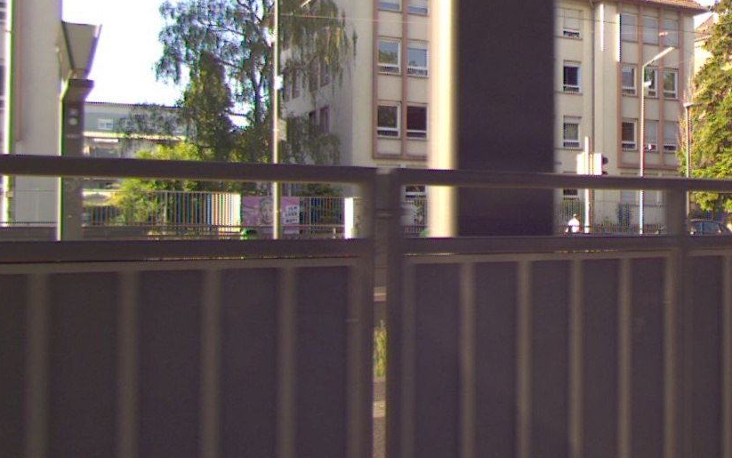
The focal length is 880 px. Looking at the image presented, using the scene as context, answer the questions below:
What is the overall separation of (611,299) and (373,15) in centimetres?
4550

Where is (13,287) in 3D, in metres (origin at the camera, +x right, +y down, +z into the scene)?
(-5.75, 0.92, 16.10)

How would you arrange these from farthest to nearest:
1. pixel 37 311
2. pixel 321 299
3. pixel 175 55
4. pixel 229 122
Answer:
pixel 229 122, pixel 175 55, pixel 321 299, pixel 37 311

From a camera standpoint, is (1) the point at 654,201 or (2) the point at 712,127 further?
(2) the point at 712,127

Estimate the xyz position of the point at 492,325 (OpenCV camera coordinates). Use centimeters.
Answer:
(152, 111, 1044)

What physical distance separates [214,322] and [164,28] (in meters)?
39.3

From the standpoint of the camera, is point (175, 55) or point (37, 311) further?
point (175, 55)

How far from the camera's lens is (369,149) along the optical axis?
46.2 meters

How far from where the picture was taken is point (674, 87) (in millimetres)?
53109

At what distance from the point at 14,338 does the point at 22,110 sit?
94.0 ft

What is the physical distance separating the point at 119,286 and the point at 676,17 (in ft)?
150

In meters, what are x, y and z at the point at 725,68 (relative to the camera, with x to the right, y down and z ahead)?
(19.51, -8.43, 44.92)

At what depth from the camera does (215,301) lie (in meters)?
10.8

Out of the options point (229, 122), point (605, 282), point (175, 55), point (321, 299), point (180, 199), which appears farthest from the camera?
point (229, 122)

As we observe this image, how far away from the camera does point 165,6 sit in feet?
149

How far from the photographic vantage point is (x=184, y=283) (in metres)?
17.1

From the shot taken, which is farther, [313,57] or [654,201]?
[313,57]

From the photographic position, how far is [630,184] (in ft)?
6.12

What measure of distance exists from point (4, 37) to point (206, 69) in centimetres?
917

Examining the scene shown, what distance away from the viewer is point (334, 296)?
11324 mm

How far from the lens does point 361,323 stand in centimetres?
1129

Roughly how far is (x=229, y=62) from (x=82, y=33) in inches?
1188

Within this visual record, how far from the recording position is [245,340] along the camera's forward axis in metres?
9.41
